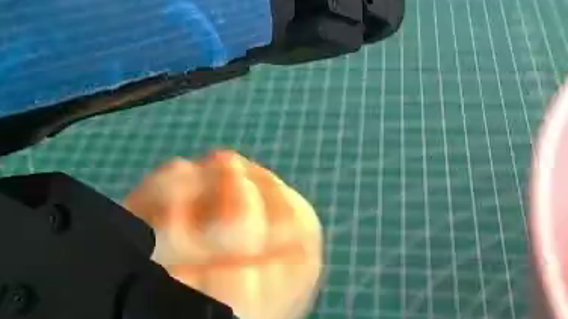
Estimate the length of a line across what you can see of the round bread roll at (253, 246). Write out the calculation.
Physical size ≈ 6.6 cm
Edges: (154, 170), (317, 296)
Apparent size = √((317 - 154)² + (296 - 170)²) = 206 px
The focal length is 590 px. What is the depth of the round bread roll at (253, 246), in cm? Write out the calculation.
Distance = focal length × physical size / apparent size = 590 × 6.6 / 206 = 18.9 cm
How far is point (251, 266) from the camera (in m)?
0.172
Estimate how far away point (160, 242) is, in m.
0.174
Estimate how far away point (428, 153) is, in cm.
25.2
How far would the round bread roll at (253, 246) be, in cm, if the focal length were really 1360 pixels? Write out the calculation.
Distance = focal length × physical size / apparent size = 1360 × 6.6 / 206 = 43.6 cm
